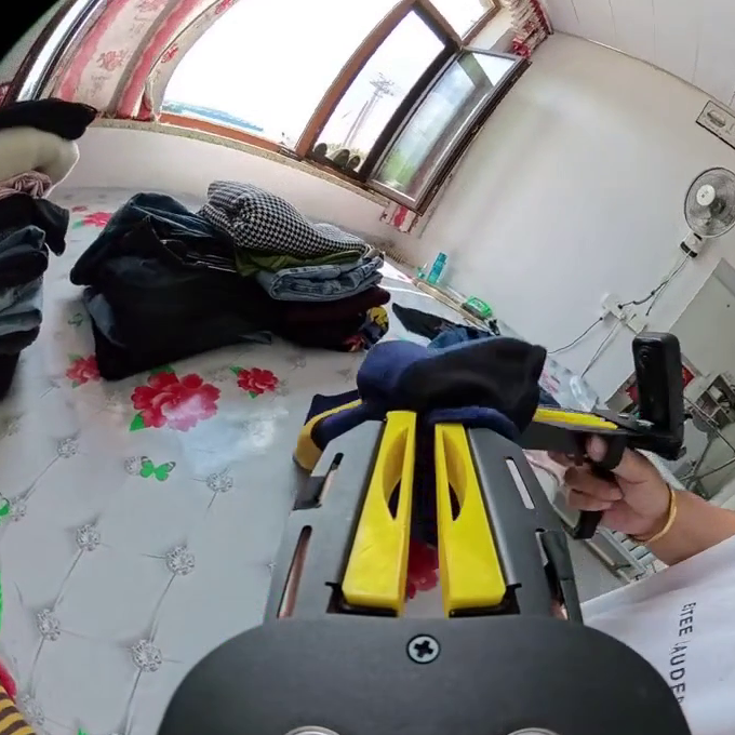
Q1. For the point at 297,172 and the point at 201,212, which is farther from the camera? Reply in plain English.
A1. Probably the point at 297,172.

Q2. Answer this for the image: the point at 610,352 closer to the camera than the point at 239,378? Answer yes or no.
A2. no

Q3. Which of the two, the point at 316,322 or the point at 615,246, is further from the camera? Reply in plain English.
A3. The point at 615,246.

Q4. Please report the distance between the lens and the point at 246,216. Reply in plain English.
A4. Roughly 58.5 cm.

